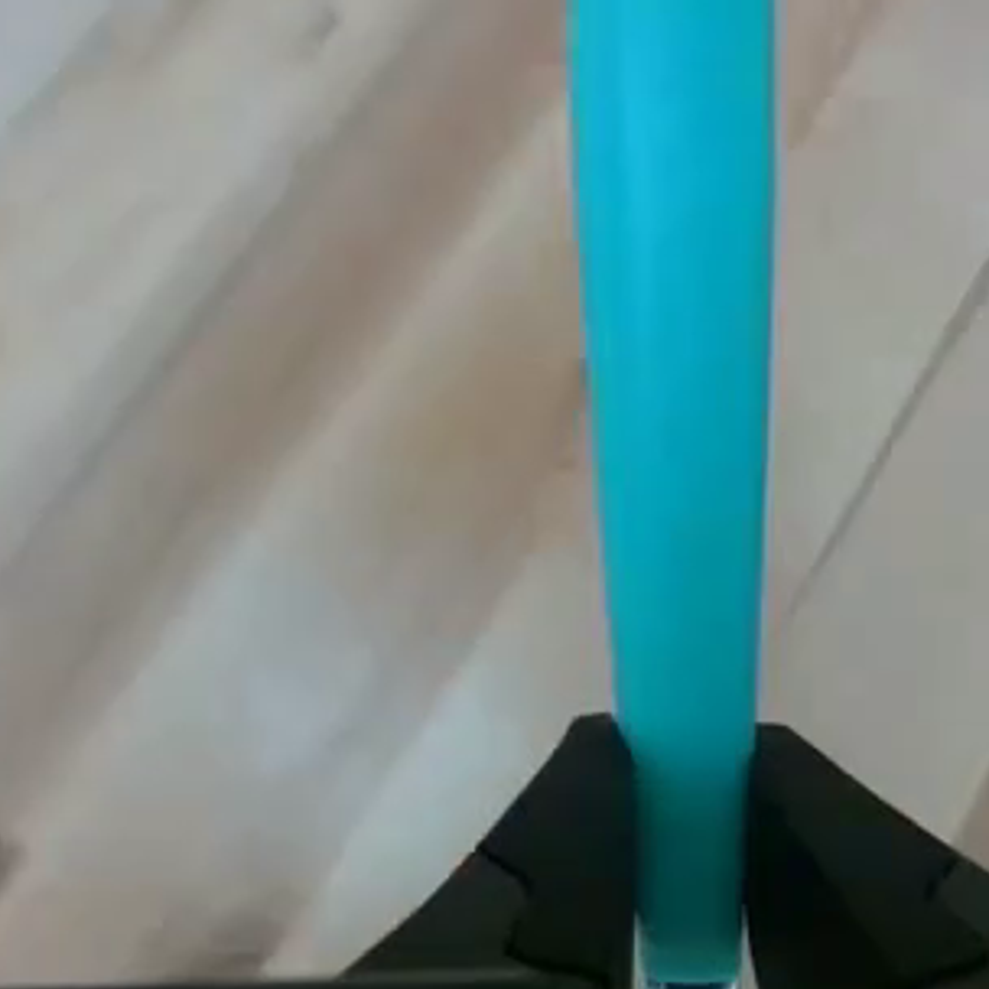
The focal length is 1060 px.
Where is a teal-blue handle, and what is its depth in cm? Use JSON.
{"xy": [668, 47], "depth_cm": 7.1}
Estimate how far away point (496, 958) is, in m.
0.061
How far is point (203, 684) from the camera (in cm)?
17.9
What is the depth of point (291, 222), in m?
0.200
